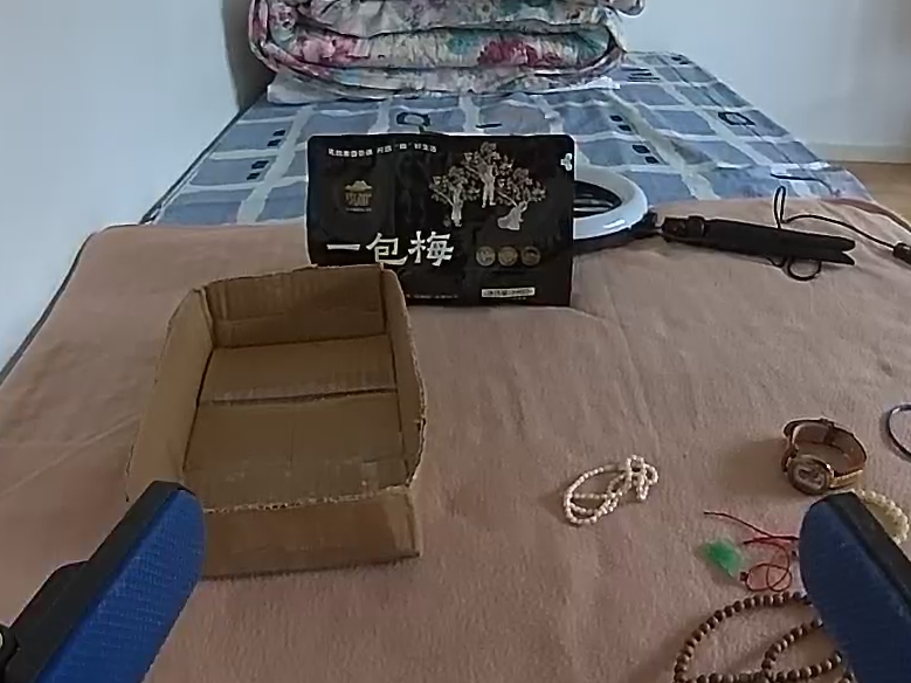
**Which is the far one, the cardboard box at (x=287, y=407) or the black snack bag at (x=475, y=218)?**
The black snack bag is farther.

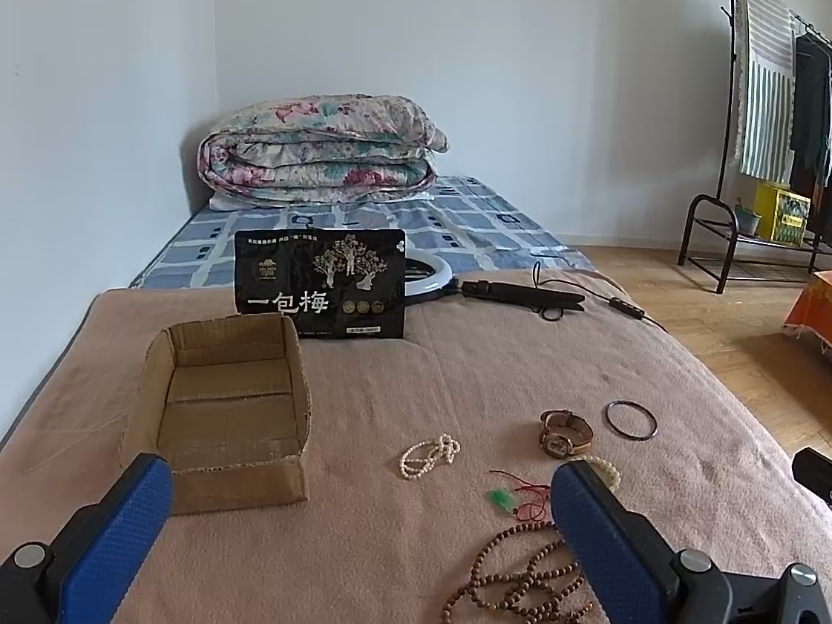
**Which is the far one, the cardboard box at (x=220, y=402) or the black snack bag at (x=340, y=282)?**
The black snack bag is farther.

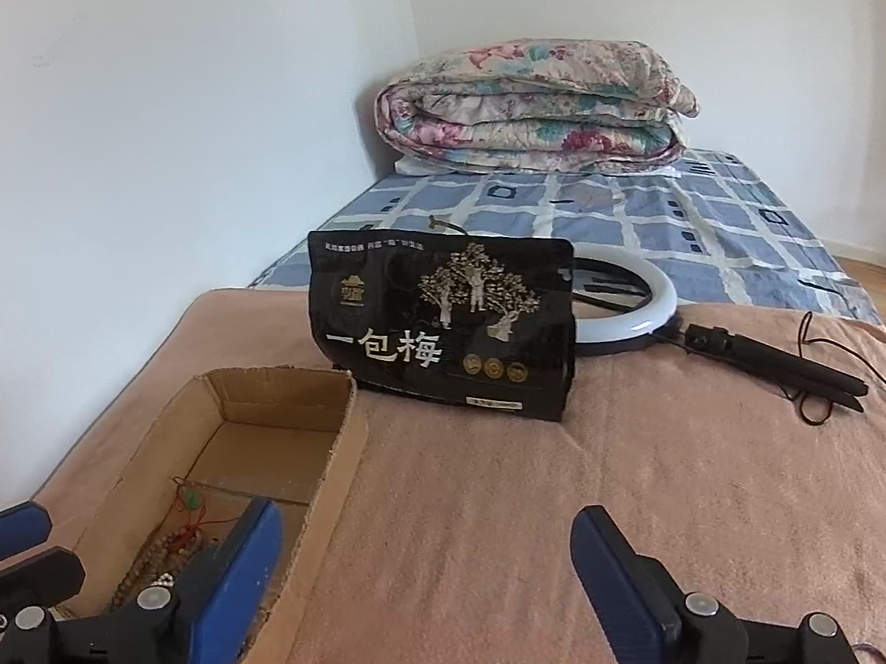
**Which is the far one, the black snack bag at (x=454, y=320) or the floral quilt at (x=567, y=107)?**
The floral quilt is farther.

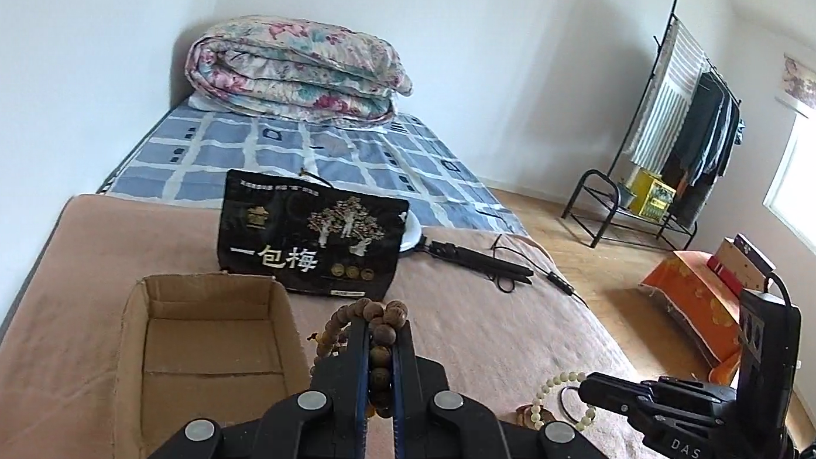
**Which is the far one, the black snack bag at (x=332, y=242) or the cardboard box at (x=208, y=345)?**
The black snack bag is farther.

